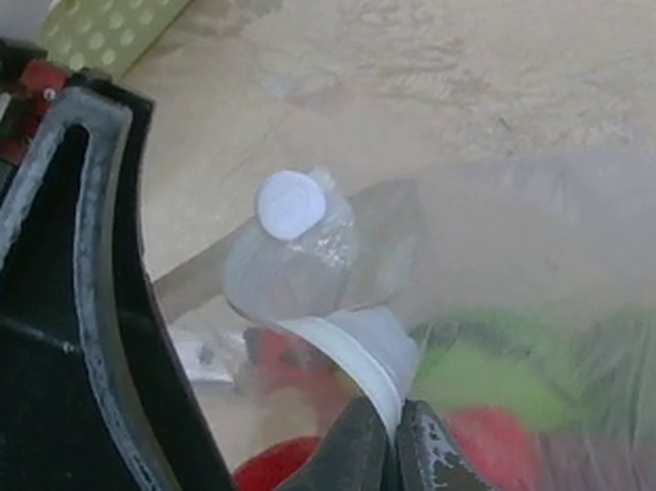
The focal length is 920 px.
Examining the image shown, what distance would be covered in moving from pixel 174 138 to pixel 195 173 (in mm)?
26

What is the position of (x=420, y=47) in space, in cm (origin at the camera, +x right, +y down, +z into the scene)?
(5.0, -10.5, 47.7)

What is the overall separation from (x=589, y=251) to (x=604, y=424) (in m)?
0.080

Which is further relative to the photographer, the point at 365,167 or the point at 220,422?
the point at 365,167

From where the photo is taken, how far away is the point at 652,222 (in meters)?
0.416

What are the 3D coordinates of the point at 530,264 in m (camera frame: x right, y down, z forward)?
(0.095, 0.009, 0.421)

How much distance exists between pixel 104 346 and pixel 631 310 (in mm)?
304

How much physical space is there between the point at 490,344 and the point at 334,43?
18.6cm

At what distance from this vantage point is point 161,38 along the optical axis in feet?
1.690

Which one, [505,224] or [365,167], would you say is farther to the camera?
[365,167]

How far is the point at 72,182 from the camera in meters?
0.149

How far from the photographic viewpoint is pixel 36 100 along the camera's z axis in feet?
0.547

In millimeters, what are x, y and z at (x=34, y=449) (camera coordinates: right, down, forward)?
(-48, 34, 159)

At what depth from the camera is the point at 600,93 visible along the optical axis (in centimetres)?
44.5

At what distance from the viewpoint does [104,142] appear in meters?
0.144

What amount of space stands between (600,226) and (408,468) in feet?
1.106

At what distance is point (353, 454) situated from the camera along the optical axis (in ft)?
0.361

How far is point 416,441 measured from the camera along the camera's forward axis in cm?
11.5

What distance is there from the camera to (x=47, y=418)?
0.158 meters

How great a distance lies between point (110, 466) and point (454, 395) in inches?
10.06
